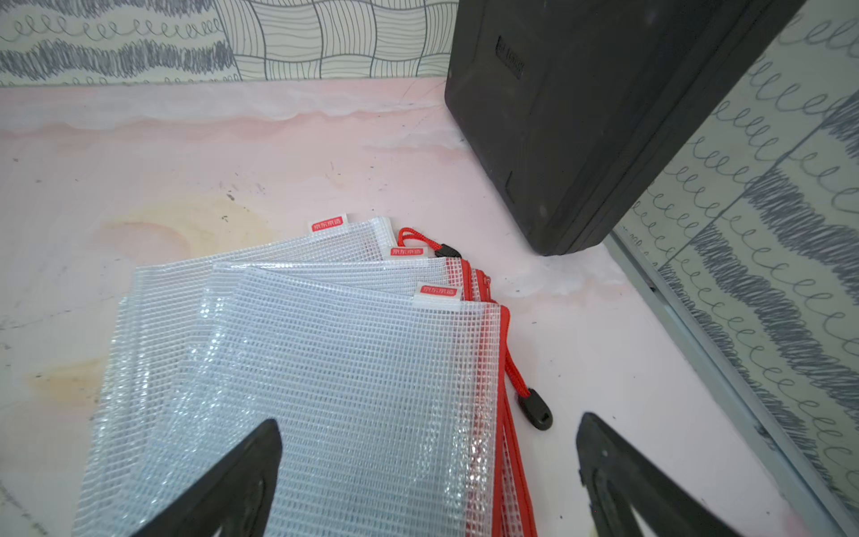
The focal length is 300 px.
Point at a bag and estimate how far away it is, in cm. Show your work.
Location: (353, 372)
Edge pixels: (174, 400), (495, 425)
Apparent size = sqrt((495 - 174)^2 + (425 - 400)^2) = 322 px
Real size ≈ 17.9 cm
Depth = focal length * real size / apparent size = 300 * 17.9 / 322 = 16.7 cm
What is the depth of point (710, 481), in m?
0.180
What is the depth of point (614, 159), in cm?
17.8
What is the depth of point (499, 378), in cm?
18.3
